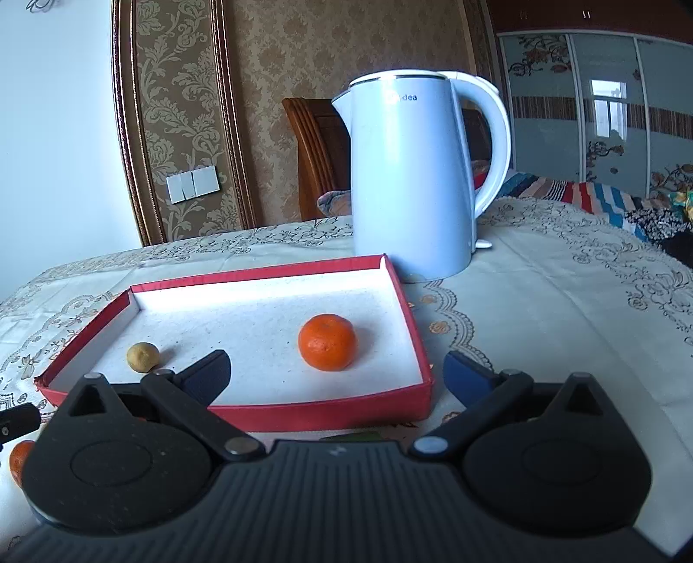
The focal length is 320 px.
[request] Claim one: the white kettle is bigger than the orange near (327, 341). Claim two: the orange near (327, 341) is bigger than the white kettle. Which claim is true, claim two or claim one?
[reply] Claim one.
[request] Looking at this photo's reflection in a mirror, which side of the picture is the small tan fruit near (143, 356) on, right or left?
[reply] Right.
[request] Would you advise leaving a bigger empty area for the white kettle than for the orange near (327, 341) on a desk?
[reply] Yes.
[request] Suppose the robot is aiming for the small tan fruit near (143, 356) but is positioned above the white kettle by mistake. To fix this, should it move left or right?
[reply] Left.
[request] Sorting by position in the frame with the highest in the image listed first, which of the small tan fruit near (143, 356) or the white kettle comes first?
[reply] The white kettle.
